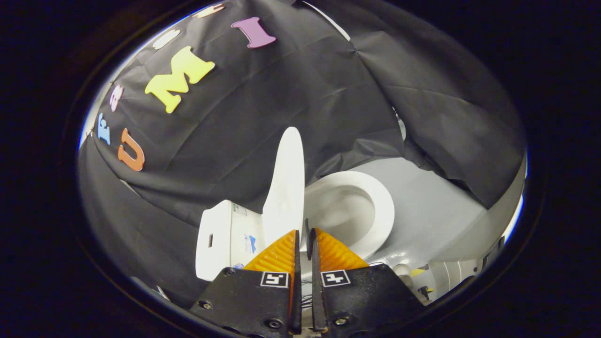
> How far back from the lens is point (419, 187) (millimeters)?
approximately 593 mm
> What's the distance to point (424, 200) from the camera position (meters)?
approximately 0.535 m
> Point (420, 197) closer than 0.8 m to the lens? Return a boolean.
true
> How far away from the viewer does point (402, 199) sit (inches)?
approximately 24.2 in
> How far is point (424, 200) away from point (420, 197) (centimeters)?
approximately 2.4 cm
